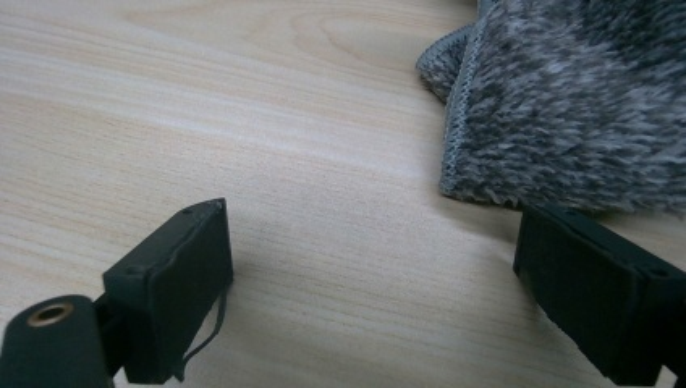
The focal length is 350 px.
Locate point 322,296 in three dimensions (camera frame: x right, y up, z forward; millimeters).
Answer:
(-5, -29, 98)

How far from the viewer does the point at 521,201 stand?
9.9 centimetres

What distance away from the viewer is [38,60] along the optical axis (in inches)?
5.61

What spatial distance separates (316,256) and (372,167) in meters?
0.036

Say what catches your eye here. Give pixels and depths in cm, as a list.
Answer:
- grey fuzzy cloth (568,97): 9.0 cm

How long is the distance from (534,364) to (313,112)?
103mm

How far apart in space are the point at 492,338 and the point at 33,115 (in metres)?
0.172

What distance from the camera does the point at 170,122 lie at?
12.7 cm

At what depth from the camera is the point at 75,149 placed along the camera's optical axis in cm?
12.2

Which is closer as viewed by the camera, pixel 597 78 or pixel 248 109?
pixel 597 78

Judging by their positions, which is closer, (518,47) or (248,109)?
(518,47)

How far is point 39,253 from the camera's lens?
0.341ft

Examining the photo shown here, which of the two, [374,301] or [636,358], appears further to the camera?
[374,301]

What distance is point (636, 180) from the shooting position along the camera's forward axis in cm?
8.4

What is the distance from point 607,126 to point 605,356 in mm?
54

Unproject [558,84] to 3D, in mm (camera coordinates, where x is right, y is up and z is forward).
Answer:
(57, 29, 92)

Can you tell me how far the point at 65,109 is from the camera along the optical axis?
13.0 cm

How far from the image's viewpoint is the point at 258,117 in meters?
0.129
